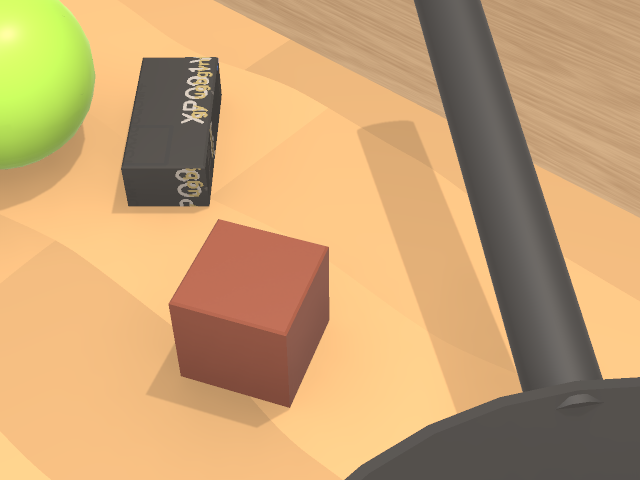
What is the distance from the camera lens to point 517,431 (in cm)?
28.5

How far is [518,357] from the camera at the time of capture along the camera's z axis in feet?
0.985

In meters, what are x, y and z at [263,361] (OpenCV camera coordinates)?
(-0.017, 0.036, 0.322)

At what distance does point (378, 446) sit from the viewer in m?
0.326

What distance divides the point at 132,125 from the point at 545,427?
0.631ft

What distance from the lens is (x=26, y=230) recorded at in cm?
39.0

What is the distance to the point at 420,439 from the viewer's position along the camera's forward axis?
275 mm

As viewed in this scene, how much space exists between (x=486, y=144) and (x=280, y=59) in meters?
0.150

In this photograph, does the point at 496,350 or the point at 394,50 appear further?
the point at 394,50

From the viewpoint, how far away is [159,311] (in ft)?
1.192

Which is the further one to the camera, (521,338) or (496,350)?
(496,350)

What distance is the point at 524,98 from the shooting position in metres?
1.744

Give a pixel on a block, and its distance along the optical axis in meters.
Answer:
[251,312], 0.315 meters

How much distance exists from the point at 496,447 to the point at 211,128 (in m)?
0.175

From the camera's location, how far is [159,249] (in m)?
0.383

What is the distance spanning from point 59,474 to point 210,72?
0.554 ft

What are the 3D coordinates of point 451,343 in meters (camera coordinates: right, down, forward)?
(0.043, 0.033, 0.353)
